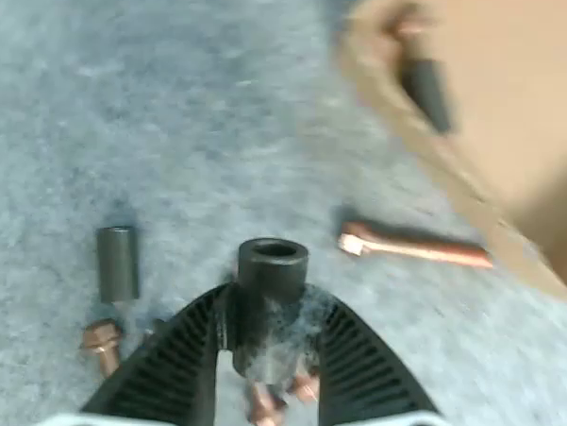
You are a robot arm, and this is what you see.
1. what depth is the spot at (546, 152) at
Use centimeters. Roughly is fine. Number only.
20
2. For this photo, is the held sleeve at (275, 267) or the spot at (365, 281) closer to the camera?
held sleeve at (275, 267)
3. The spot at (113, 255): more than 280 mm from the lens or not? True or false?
False
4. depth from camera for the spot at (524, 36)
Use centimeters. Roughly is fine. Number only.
20
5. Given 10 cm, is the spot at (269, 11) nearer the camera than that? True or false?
False
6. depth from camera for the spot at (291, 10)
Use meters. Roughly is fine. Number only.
0.20
